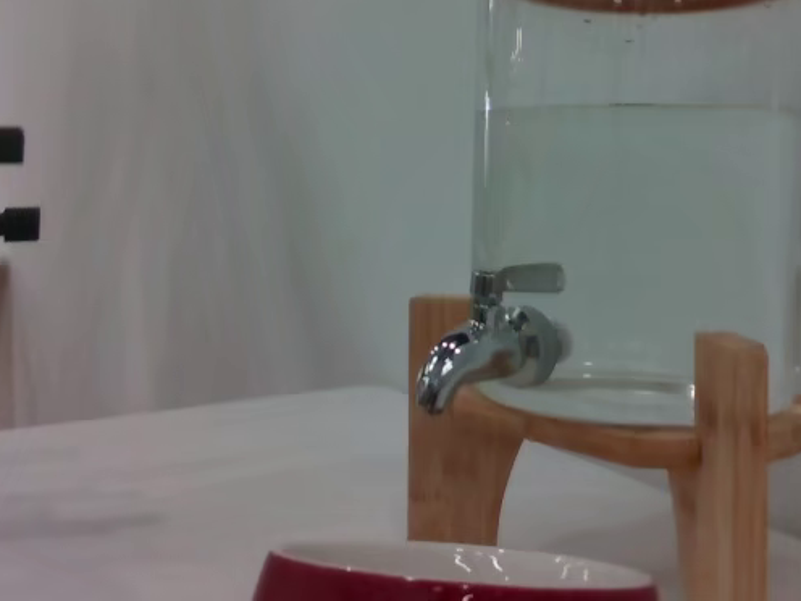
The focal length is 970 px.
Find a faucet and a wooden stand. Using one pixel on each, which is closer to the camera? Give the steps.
Faucet: at (507, 343), depth ≈ 39.8 cm
Wooden stand: at (464, 448), depth ≈ 47.7 cm
Compare the depths: 39.8 < 47.7
Closer: faucet
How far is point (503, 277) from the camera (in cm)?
39.0
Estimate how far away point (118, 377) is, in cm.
156.7
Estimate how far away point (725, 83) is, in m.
0.40
